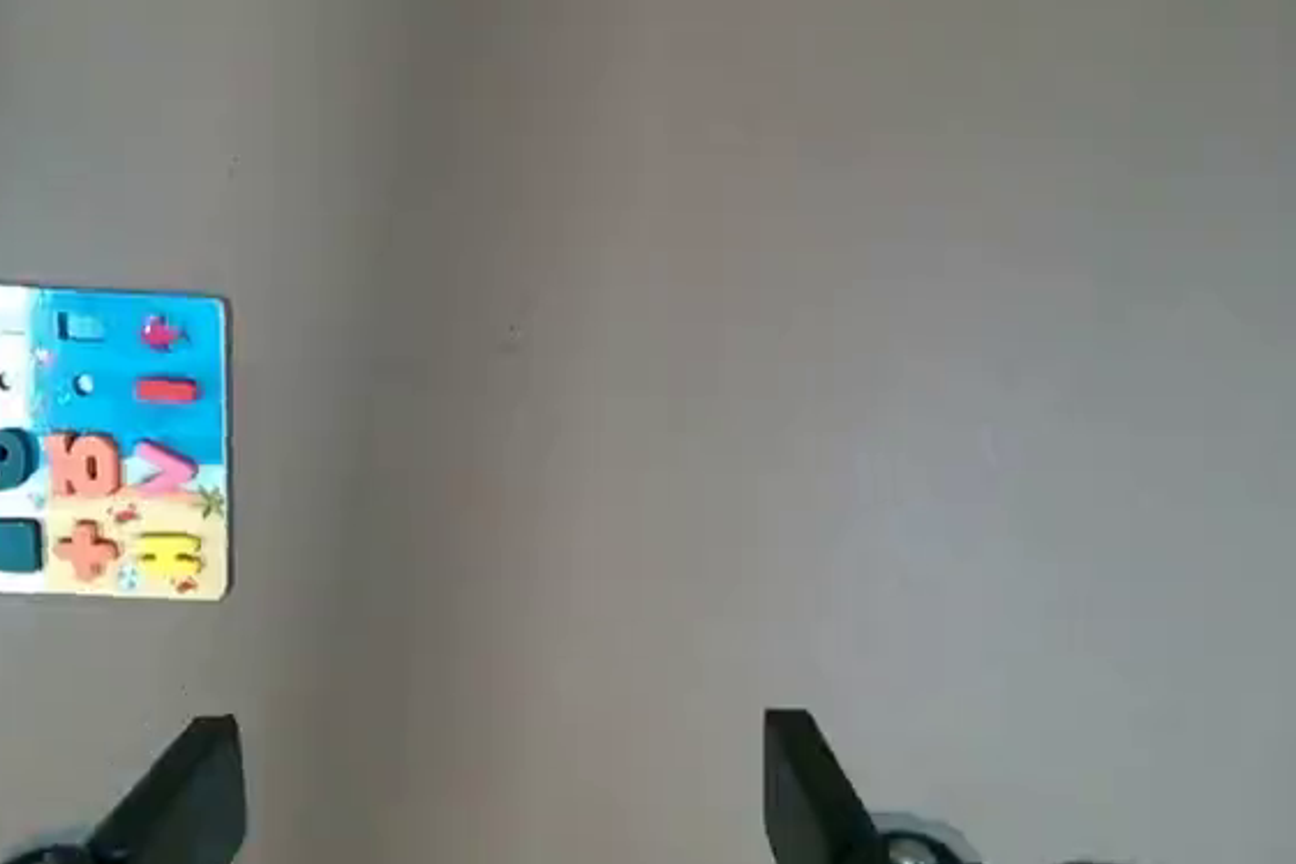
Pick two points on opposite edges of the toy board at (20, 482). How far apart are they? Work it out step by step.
Actual span ~ 18.2 cm
Edge pixels: (16, 592), (28, 288)
Apparent span = sqrt((28 - 16)**2 + (592 - 288)**2) = 304 px
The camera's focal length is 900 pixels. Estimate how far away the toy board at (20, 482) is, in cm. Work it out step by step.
Depth = focal length * actual span / apparent span = 900 * 18.2 / 304 = 53.9 cm
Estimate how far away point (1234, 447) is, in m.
0.51
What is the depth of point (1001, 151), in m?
0.48
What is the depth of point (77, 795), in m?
0.56
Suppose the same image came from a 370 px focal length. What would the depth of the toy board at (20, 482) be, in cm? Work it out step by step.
Depth = focal length * actual span / apparent span = 370 * 18.2 / 304 = 22.2 cm
